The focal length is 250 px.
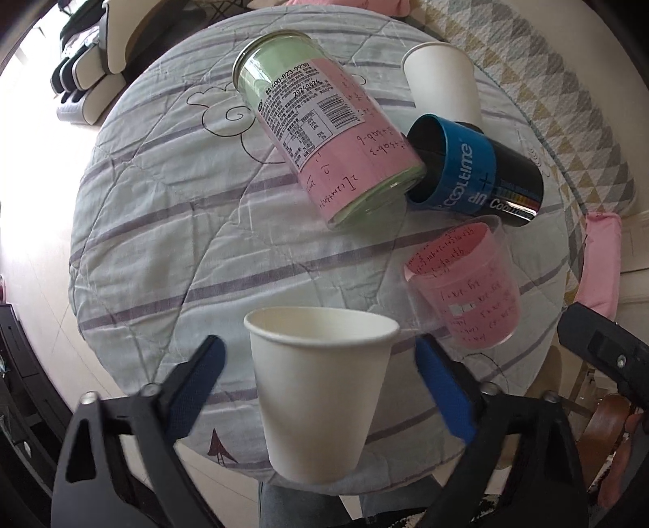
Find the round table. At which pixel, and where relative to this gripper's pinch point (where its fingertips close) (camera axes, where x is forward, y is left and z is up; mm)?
(170, 228), offset (14, 98, 61)

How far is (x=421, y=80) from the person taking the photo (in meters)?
0.150

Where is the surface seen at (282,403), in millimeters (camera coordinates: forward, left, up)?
(86, 14, -53)

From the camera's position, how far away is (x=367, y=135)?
0.103 m

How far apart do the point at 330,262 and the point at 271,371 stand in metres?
0.087

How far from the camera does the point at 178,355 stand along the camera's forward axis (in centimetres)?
13.6

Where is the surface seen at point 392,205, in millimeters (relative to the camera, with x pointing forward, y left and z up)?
(169, -52, 44)

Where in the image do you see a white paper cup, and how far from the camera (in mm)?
(321, 390), 82 mm

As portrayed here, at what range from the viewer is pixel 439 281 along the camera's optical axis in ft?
0.396

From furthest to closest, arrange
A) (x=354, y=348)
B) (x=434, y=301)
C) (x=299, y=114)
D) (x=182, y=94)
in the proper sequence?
(x=182, y=94), (x=434, y=301), (x=299, y=114), (x=354, y=348)

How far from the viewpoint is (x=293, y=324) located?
12.8 centimetres

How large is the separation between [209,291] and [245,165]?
0.287 feet

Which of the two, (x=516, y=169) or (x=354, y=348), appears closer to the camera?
(x=354, y=348)

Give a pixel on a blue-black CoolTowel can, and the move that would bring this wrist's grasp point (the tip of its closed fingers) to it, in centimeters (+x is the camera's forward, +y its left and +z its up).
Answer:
(475,171), offset (-1.1, -9.3, 9.2)

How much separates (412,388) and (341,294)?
0.086 meters

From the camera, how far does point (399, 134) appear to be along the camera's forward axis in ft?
0.363

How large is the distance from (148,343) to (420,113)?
270 mm

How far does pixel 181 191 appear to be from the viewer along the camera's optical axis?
0.149 m

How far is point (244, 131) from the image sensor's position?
0.523 feet

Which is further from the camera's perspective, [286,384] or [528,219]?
[528,219]
